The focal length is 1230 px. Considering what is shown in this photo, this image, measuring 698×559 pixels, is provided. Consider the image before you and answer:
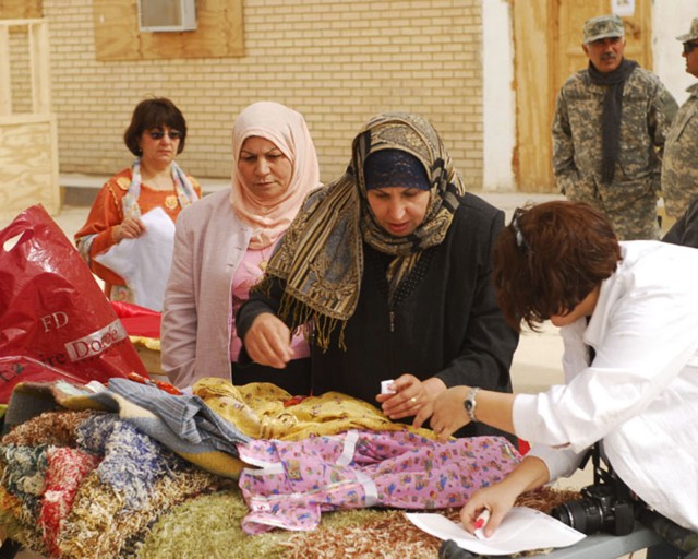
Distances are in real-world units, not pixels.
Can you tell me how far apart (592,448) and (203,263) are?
1.70m

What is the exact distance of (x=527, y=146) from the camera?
12.4m

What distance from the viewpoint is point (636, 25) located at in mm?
11430

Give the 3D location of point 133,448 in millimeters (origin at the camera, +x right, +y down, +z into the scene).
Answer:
(-487, 381, 2793)

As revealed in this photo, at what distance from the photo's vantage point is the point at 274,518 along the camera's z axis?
8.86 feet

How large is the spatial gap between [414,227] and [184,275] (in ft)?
4.01

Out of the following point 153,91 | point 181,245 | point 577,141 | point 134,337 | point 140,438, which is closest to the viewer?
point 140,438

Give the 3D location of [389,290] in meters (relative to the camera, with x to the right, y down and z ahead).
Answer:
(0.11, 0.03, 3.17)

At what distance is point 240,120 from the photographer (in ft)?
13.2

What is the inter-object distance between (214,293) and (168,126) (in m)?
2.19

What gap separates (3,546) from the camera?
3.61 meters

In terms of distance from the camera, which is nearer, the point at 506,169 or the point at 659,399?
the point at 659,399

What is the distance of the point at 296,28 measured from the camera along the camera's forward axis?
1370 centimetres

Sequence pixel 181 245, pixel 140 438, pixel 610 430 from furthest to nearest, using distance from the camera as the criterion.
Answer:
pixel 181 245 → pixel 140 438 → pixel 610 430

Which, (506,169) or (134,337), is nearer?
(134,337)

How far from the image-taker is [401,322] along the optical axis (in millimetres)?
3164

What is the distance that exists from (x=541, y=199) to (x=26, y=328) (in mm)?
8930

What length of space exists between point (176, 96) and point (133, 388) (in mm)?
12130

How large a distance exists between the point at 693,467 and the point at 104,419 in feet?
4.46

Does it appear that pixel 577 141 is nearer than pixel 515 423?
No

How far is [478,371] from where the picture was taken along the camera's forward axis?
3045 mm

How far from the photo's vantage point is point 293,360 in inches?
143

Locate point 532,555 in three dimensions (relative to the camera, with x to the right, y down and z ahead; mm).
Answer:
(370, 555, 2486)
